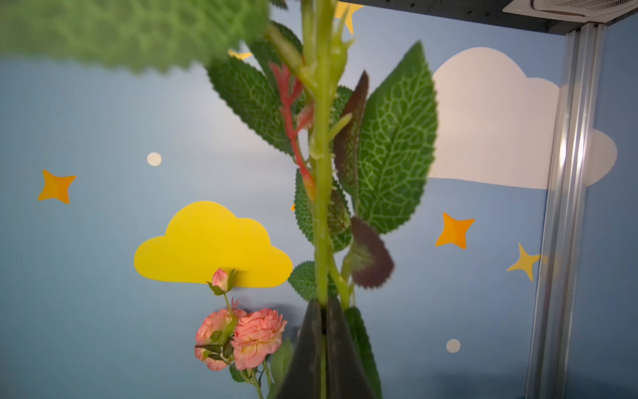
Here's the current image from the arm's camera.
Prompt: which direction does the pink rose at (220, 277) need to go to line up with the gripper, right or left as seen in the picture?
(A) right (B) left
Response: A

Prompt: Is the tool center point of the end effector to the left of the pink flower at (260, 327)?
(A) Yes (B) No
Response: B

